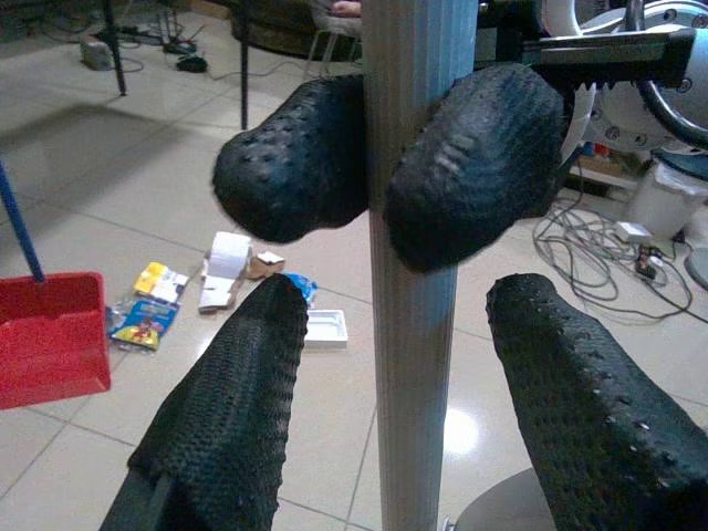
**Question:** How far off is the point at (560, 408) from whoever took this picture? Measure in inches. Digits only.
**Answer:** 2.7

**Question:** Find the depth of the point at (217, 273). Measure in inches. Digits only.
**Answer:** 47.0

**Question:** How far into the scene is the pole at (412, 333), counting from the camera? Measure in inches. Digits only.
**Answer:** 4.4

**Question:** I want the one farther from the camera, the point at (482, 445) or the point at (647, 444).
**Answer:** point at (482, 445)

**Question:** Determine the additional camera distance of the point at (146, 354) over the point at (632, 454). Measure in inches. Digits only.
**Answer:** 37.3

